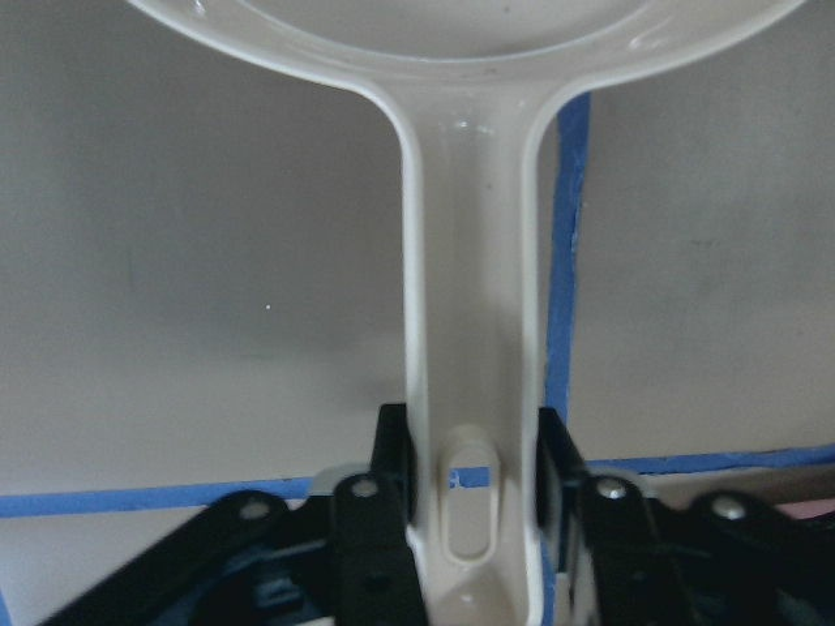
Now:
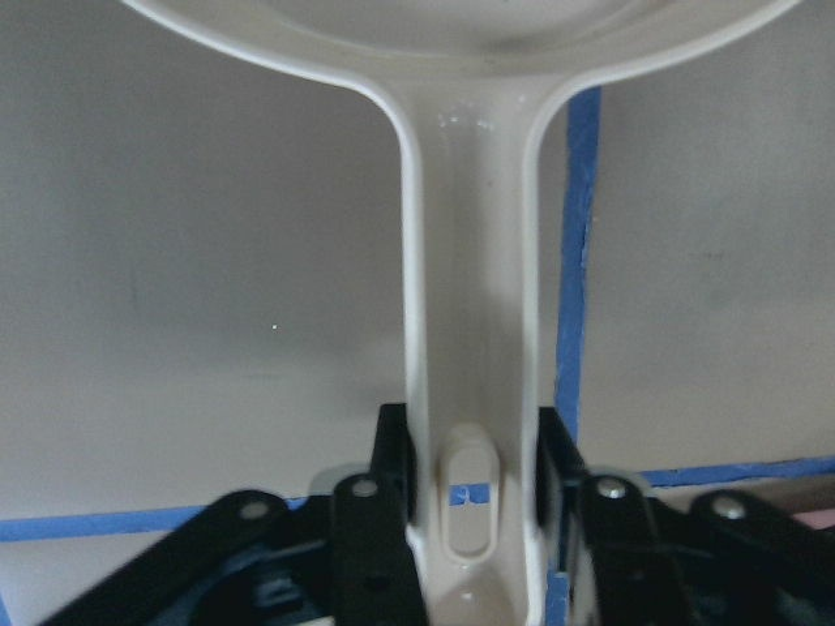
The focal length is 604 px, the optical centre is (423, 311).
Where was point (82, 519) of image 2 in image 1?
[75, 497]
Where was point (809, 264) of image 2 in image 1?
[798, 253]
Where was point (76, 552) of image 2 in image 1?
[68, 530]
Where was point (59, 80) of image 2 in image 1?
[58, 60]
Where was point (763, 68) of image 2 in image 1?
[753, 58]
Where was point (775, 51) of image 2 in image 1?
[765, 41]
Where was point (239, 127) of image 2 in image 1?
[234, 109]
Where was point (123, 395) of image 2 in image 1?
[117, 374]
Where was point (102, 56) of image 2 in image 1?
[100, 38]
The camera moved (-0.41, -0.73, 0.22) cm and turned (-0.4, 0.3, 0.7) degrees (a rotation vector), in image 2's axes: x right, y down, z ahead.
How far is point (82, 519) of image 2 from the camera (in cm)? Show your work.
In image 1: (75, 497)
Lens distortion: small
Without the rotation = (75, 497) rotated by (0.4, -0.3, -0.7) degrees = (74, 497)
Shift in y = 497 - 519 = -22 px
Pixels from centre = 497 - 311 = 186 px
Depth = (focal length * move down - pixels from centre * move ahead) / shift = (604 * (-0.73) - 186 * 0.22) / (-22) = (-440.92 - 40.92) / (-22) = -481.84 / (-22) = 21.9 cm
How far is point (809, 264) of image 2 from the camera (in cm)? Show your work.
In image 1: (798, 253)
Lens distortion: small
Without the rotation = (798, 253) rotated by (0.4, -0.3, -0.7) degrees = (793, 244)
Shift in y = 244 - 264 = -20 px
Pixels from centre = 244 - 311 = -67 px
Depth = (focal length * move down - pixels from centre * move ahead) / shift = (604 * (-0.73) - (-67) * 0.22) / (-20) = (-440.92 - (-14.74)) / (-20) = -426.18 / (-20) = 21.3 cm
